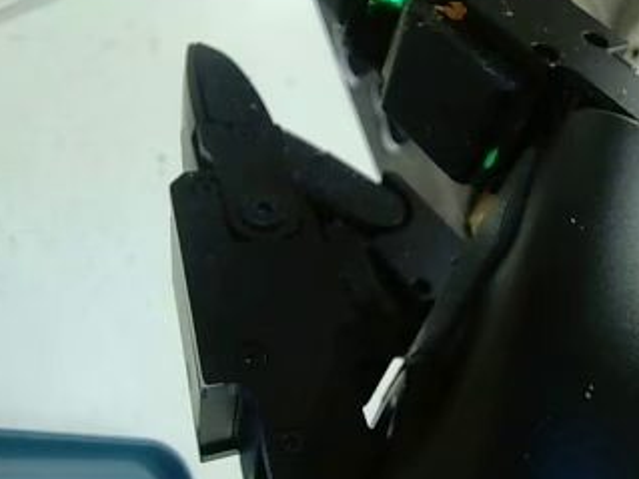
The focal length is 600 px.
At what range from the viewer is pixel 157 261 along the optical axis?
29.9cm

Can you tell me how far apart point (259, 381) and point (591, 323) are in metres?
0.04

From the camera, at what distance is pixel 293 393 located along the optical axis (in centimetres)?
7.7

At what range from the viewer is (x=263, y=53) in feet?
1.35

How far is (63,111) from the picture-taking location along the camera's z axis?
0.901ft

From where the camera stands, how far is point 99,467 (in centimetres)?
24.5

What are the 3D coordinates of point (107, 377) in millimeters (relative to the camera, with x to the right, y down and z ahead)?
(-88, 58, 262)

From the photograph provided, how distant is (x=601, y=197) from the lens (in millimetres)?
70

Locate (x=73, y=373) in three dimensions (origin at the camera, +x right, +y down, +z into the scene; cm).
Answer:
(-9.7, 5.4, 25.0)

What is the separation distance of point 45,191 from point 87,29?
87 mm

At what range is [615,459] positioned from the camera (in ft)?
0.18

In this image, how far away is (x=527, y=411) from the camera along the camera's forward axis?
0.196 feet

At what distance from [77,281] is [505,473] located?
236 millimetres

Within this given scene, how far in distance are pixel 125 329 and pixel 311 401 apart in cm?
21.7

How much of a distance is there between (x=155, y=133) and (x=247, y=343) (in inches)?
10.08

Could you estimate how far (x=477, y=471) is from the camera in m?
0.06

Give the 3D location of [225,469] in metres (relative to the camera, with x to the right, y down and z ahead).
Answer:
(-0.046, 0.113, 0.300)
